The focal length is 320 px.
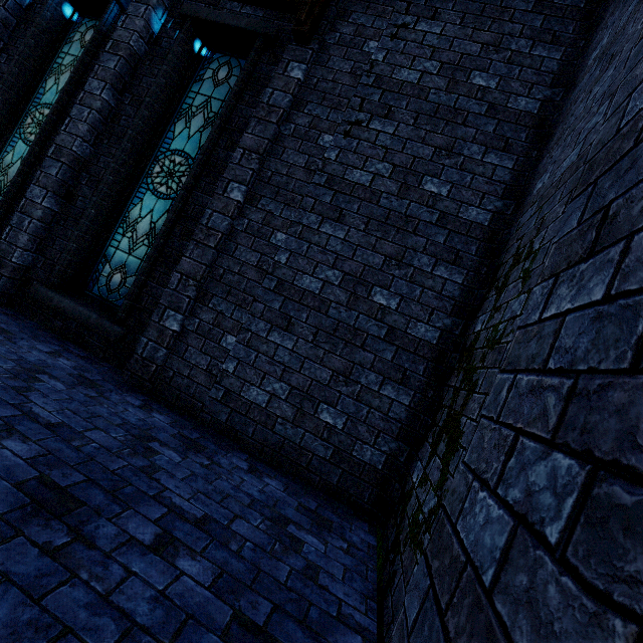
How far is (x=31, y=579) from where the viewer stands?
147cm

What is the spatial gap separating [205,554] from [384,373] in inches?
95.8

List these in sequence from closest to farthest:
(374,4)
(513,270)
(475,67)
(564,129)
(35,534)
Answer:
1. (35,534)
2. (513,270)
3. (564,129)
4. (475,67)
5. (374,4)

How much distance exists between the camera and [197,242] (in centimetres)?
438

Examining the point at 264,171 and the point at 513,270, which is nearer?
the point at 513,270

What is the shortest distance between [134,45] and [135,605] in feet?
23.5

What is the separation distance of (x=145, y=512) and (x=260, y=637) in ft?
3.48

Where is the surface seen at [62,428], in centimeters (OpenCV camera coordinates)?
(-215, 89, 267)

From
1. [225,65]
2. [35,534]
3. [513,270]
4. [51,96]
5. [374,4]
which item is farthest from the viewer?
[51,96]

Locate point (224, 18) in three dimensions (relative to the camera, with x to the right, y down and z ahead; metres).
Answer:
(-1.52, -4.74, 5.03)

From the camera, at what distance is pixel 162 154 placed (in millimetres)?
5324

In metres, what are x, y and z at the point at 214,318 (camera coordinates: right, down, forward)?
(-1.41, -0.03, 4.24)

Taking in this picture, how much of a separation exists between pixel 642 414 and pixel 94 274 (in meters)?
6.33

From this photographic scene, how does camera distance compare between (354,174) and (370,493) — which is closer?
(370,493)

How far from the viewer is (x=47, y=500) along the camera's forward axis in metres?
1.92

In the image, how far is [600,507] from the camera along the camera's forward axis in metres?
0.54

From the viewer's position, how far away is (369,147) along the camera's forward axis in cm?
424

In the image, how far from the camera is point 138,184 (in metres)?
5.31

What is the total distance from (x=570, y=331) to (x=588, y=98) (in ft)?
10.8

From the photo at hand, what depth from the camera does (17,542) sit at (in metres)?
1.60

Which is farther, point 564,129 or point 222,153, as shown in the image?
point 222,153

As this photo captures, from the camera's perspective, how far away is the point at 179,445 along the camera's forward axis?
10.7ft

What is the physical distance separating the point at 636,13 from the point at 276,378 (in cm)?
463
